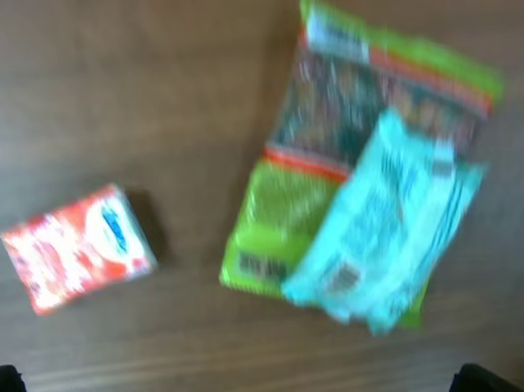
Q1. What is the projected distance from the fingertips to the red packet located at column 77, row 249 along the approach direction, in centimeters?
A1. Around 14.2 cm to go.

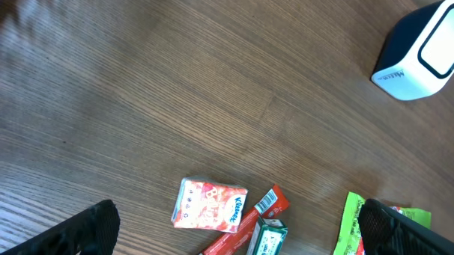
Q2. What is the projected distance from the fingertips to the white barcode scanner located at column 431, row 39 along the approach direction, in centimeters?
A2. Around 27.2 cm to go.

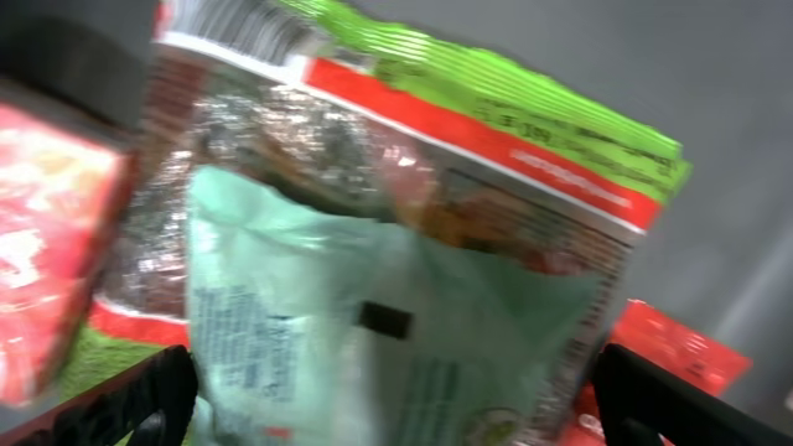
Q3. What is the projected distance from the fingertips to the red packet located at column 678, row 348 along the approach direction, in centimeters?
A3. Around 2.2 cm to go.

